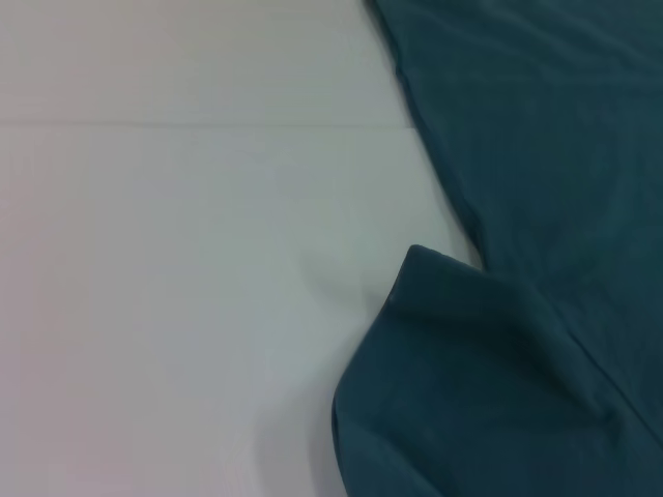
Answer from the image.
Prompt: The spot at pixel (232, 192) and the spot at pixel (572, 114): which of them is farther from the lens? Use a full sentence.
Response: Depth comparison of the spot at pixel (232, 192) and the spot at pixel (572, 114): the farther is the spot at pixel (572, 114).

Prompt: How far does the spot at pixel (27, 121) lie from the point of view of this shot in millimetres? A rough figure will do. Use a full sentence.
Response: The z-distance from the camera to the spot at pixel (27, 121) is 308 mm.

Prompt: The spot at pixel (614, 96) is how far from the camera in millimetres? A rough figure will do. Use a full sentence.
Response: Relative to the camera, the spot at pixel (614, 96) sits at a depth of 404 mm.

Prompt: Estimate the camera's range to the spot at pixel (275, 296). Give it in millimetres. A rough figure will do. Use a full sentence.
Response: The spot at pixel (275, 296) lies at roughly 262 mm from the camera.

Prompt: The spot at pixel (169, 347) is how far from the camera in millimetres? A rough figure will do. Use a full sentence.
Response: From the viewpoint of this photo, the spot at pixel (169, 347) is 239 mm away.

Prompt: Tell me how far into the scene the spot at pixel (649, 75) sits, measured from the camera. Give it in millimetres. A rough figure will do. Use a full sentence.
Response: The distance between the lens and the spot at pixel (649, 75) is 429 mm.

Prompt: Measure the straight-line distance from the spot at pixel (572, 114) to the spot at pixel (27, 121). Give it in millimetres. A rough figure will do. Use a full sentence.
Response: The distance from the spot at pixel (572, 114) to the spot at pixel (27, 121) is 303 mm.

